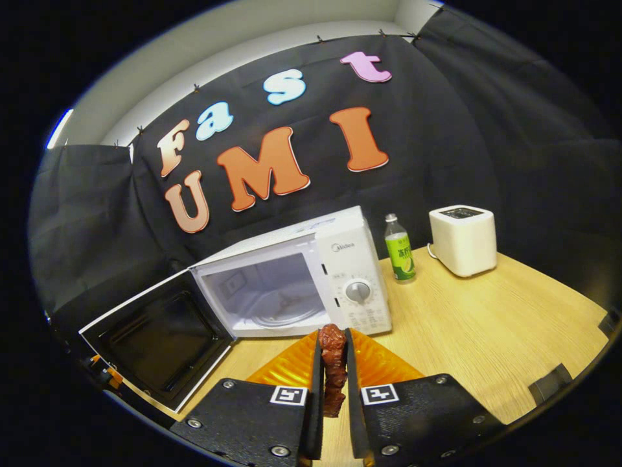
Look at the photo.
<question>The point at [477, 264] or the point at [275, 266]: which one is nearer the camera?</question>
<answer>the point at [477, 264]</answer>
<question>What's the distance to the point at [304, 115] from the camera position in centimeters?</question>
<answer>approximately 71.3cm</answer>
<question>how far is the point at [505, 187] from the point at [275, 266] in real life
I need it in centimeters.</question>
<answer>approximately 98.3cm</answer>
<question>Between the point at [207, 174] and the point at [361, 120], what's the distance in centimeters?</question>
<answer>approximately 72.1cm</answer>
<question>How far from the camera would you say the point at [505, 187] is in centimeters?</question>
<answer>approximately 55.4cm</answer>
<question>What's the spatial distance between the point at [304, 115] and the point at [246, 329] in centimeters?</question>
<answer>approximately 86.5cm</answer>
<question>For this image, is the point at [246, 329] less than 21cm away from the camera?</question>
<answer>no</answer>
